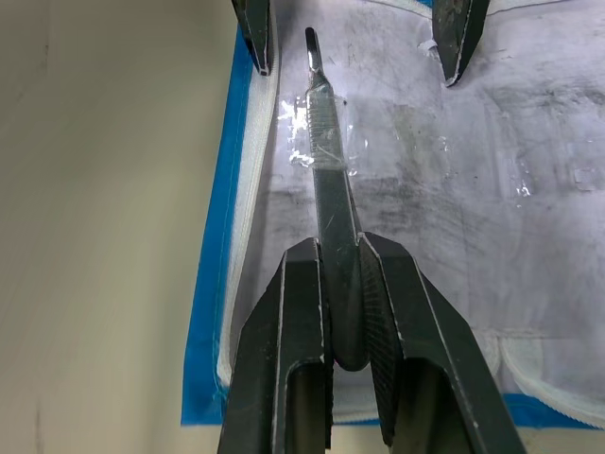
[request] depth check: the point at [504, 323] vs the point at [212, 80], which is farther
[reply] The point at [212, 80].
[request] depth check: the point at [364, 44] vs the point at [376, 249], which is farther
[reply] The point at [364, 44].
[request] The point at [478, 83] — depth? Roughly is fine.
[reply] 0.14m.
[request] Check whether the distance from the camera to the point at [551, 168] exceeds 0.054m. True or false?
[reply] True.
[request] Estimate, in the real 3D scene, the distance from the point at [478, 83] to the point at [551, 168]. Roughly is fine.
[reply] 0.04m.
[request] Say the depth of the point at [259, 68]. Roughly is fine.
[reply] 0.13m.
